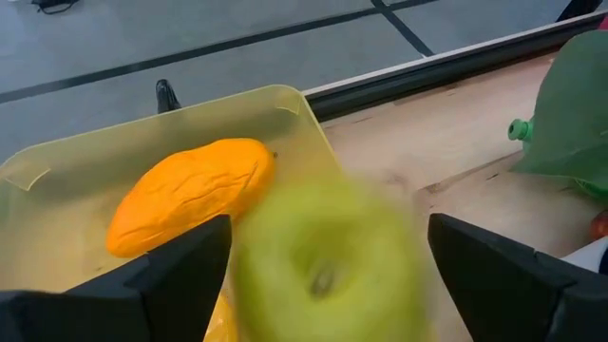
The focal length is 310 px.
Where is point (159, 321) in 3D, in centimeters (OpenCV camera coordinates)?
(-3.0, 3.0, 6.3)

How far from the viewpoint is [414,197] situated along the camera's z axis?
0.246 m

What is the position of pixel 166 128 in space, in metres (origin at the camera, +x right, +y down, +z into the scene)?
(-0.094, -0.031, 0.207)

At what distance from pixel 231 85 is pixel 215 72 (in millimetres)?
152

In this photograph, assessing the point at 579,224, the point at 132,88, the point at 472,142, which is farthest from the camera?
the point at 132,88

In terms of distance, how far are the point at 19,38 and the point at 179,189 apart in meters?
2.446

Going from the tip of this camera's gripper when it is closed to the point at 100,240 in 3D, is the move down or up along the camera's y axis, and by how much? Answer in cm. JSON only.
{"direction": "down", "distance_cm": 2.9}

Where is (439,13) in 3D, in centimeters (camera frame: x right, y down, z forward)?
(87.3, -104.8, 199.5)

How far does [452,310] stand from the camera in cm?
20.0

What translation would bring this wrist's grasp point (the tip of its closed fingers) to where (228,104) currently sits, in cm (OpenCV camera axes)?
(-6.3, -6.6, 10.1)

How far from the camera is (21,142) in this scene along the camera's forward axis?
4.562 feet

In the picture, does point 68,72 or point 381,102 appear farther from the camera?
point 68,72

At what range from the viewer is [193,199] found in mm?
188

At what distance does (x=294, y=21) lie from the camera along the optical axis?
192.7 cm

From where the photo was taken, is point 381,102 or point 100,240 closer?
point 100,240

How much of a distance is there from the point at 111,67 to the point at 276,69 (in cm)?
91.5

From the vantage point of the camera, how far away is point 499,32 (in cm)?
188.3

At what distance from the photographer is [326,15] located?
1967 mm

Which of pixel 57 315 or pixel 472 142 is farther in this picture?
pixel 472 142

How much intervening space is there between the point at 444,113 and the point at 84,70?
1987 millimetres

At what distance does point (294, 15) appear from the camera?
196.9 cm

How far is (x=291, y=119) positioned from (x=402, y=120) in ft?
0.387

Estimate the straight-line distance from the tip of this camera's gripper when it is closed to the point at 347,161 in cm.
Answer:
15.9

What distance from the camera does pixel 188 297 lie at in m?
0.075

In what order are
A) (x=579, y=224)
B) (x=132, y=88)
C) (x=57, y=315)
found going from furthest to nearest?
(x=132, y=88), (x=579, y=224), (x=57, y=315)

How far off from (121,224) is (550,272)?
20.5cm

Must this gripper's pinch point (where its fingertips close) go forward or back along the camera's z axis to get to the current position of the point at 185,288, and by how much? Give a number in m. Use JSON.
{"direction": "back", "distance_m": 0.036}
